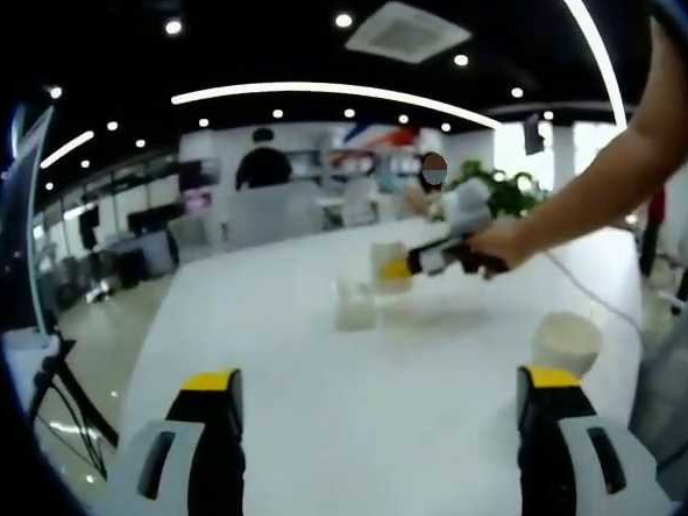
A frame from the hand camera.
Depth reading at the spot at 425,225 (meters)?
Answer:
Around 1.18 m.
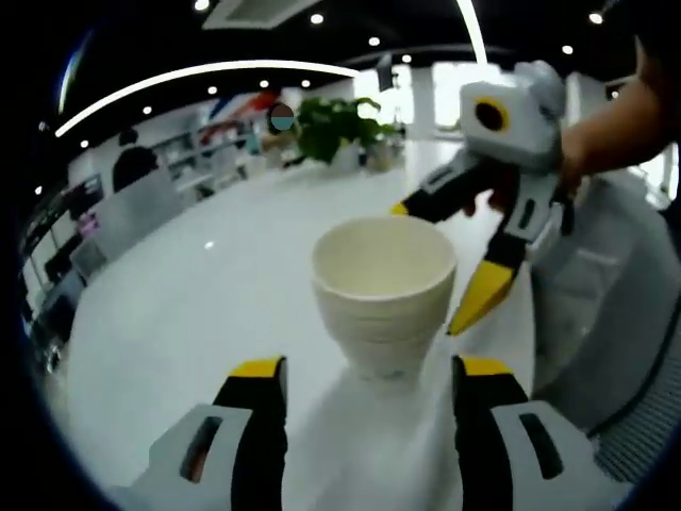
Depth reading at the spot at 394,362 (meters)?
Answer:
Around 0.12 m.
